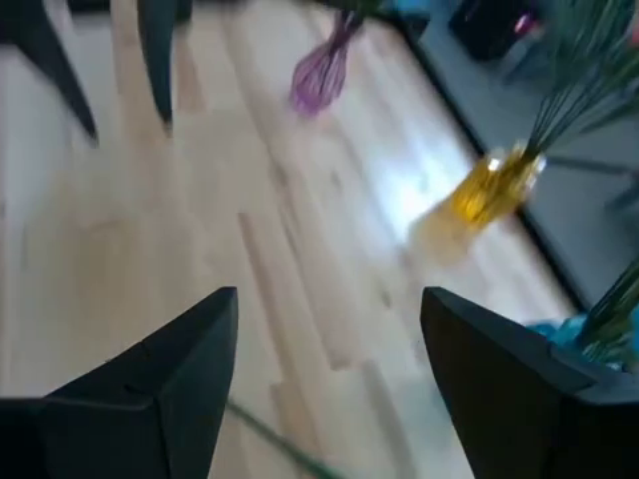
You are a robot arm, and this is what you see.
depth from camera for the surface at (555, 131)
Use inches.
About 18.1 inches
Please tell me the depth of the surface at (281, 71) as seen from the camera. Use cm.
About 55.2 centimetres
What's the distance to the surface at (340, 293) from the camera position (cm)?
About 39.7 centimetres
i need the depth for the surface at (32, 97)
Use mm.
About 363 millimetres
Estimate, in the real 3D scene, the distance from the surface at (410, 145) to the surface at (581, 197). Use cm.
About 256.0 centimetres
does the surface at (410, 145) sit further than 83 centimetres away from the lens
No
